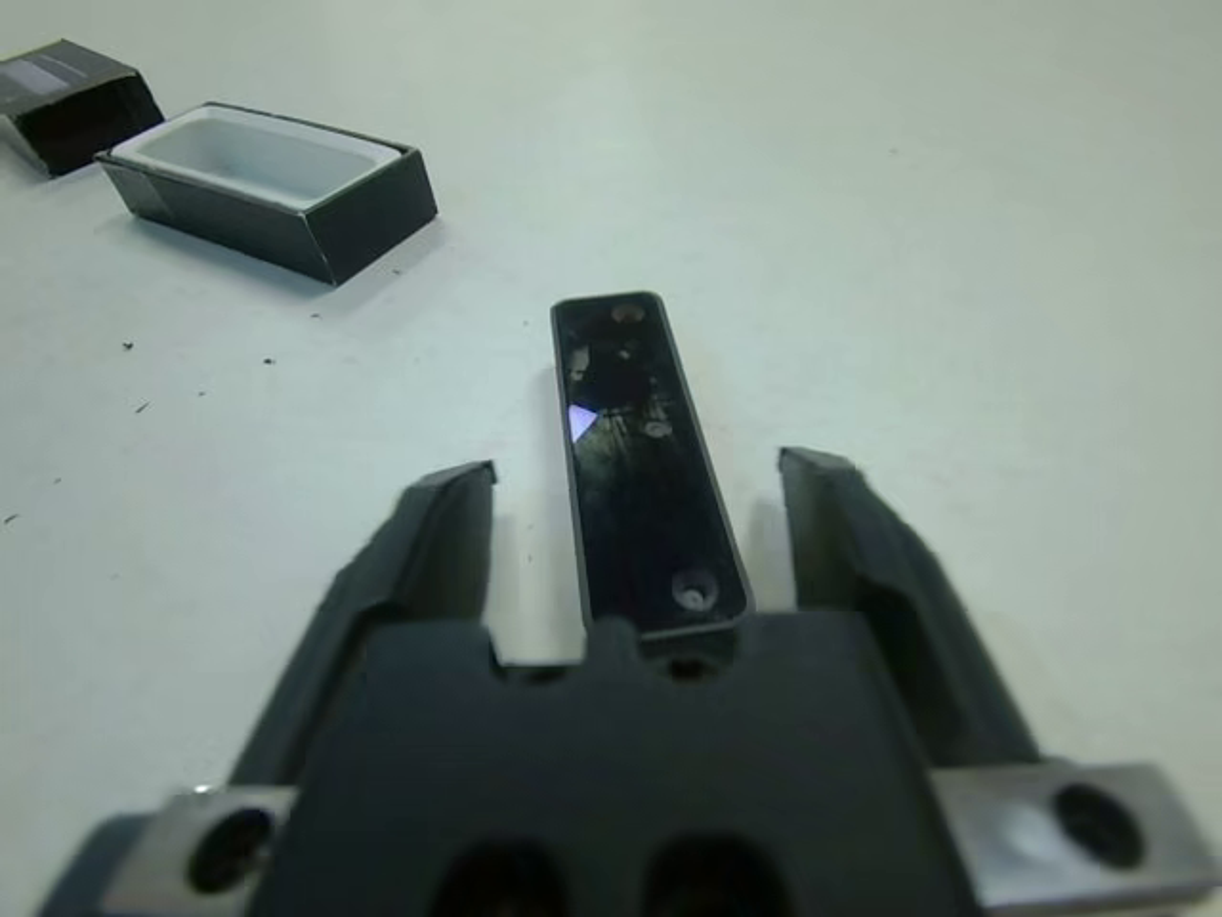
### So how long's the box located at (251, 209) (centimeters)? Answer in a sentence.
The longest measurement of the box located at (251, 209) is around 11.0 cm.

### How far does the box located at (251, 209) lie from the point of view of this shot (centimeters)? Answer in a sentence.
Looking through the camera, the box located at (251, 209) is about 16.4 cm away.

